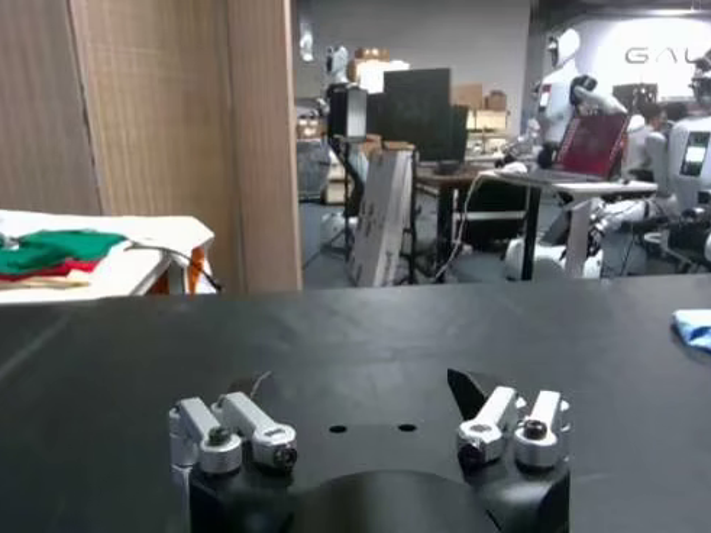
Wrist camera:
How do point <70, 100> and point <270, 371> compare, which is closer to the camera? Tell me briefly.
Should be point <270, 371>.
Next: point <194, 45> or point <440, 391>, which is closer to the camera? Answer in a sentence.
Point <440, 391> is closer to the camera.
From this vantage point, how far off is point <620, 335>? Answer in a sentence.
I'd say 0.49 m.
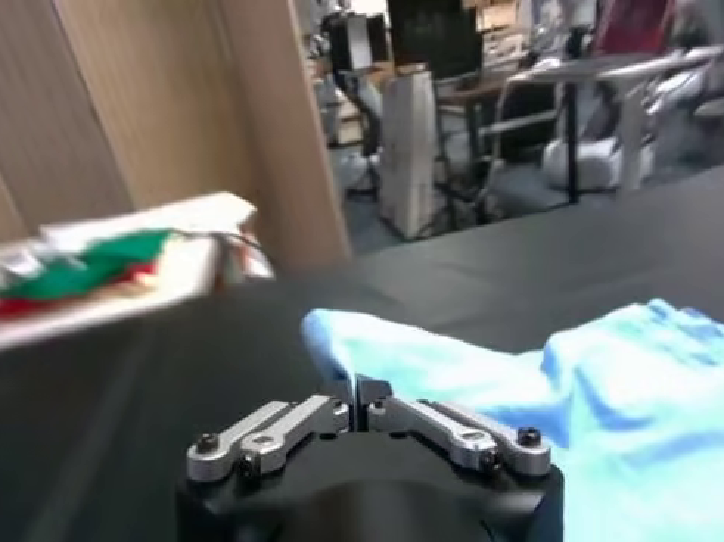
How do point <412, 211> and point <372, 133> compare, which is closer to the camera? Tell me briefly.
Should be point <412, 211>.
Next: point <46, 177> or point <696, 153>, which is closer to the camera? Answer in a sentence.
Point <46, 177> is closer to the camera.
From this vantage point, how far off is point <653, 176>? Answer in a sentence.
I'd say 2.96 m.
